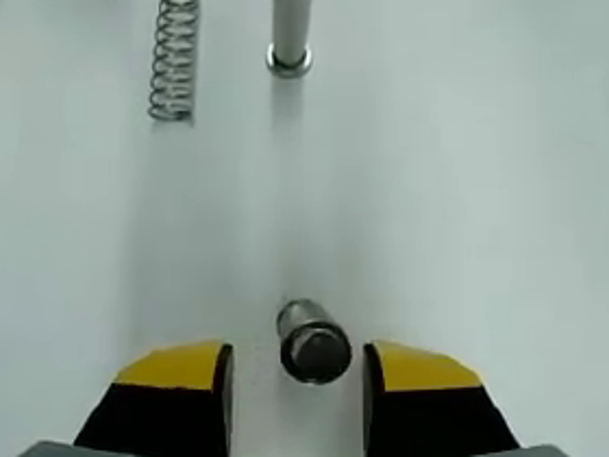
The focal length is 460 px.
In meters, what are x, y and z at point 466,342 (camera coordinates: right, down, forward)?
(0.057, 0.042, 0.153)

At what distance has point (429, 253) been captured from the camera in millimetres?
156

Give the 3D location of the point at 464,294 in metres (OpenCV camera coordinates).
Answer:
(0.056, 0.025, 0.155)

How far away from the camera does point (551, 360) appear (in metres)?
0.154

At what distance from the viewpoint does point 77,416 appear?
0.142 metres

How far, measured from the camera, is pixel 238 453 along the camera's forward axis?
0.144 meters

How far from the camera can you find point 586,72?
6.64 inches

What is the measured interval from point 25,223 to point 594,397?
23.2 cm

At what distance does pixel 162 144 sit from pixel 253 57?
1.83 inches

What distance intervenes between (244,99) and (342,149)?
3.9cm

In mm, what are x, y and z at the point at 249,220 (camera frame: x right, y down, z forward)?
(-18, -2, 154)

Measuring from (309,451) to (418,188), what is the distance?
0.099m

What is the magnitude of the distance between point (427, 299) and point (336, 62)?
9.1cm

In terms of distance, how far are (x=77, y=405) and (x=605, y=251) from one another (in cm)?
20.9

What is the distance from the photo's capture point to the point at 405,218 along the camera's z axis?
0.514 feet

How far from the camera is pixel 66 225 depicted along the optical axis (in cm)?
14.9

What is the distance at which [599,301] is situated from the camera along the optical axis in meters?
0.158

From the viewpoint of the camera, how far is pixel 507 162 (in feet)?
0.529
